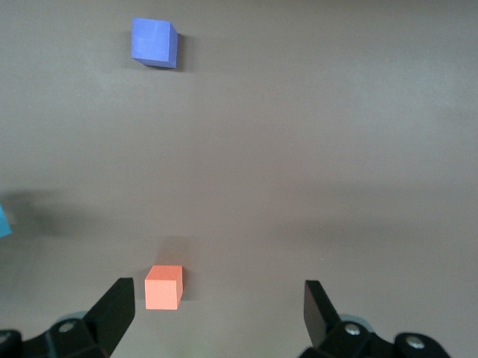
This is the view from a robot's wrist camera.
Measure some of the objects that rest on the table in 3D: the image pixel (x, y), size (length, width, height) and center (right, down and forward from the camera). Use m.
light blue object: [154, 42], [0.066, 0.066, 0.067], [-0.136, -0.222, 0.483] m
orange cube: [163, 284], [0.065, 0.065, 0.058], [-0.144, 0.212, 0.574] m

